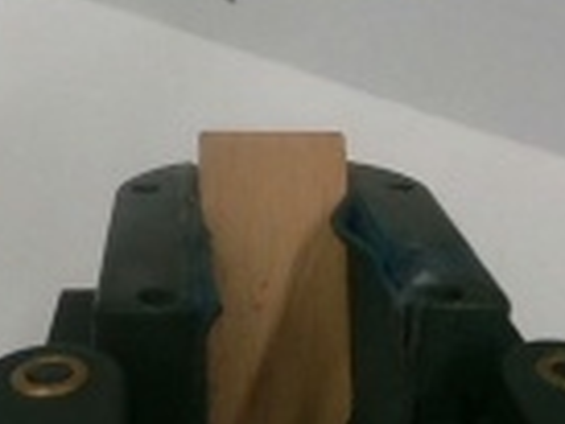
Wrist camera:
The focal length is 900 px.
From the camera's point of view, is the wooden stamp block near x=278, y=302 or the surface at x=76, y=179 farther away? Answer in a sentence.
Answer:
It's the surface at x=76, y=179.
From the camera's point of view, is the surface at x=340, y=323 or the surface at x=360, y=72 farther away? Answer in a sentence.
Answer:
It's the surface at x=360, y=72.
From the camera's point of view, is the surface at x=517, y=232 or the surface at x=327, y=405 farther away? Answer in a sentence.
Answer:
It's the surface at x=517, y=232.
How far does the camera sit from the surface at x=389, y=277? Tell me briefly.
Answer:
3.5 inches.
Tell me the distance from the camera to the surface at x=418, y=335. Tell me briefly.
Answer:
3.3 inches or so.
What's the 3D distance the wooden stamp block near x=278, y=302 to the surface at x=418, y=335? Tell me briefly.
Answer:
roughly 0.9 inches
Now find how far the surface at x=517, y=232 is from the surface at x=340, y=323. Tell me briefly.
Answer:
Straight line: 2.7 inches.
